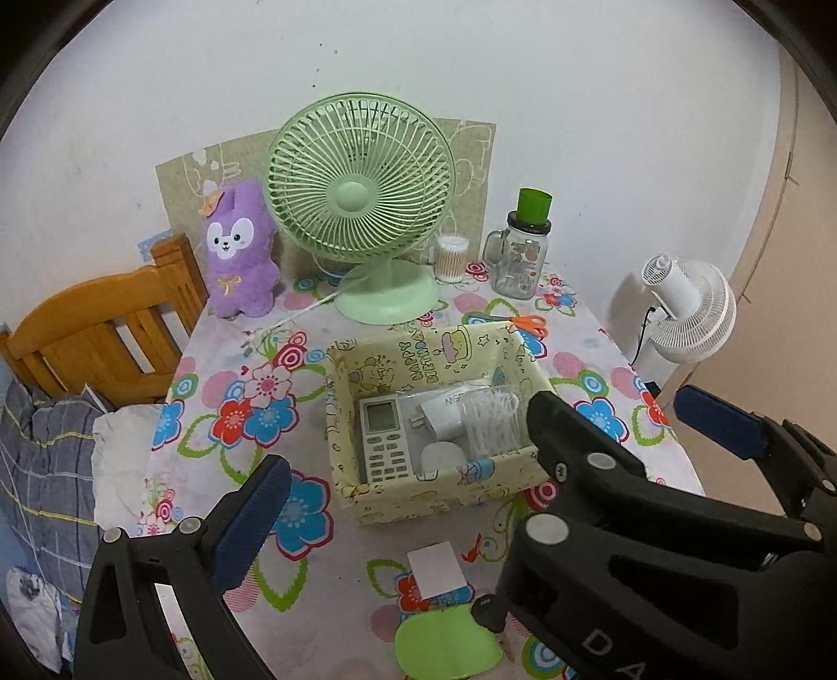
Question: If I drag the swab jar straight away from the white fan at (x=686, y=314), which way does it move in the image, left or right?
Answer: left

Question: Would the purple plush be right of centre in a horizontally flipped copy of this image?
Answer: yes

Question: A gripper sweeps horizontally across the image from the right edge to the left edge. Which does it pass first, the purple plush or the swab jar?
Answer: the swab jar

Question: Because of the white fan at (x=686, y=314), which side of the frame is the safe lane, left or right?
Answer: left

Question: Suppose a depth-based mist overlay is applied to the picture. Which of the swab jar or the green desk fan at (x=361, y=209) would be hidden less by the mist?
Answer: the green desk fan

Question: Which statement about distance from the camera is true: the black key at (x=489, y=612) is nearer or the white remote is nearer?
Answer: the black key is nearer

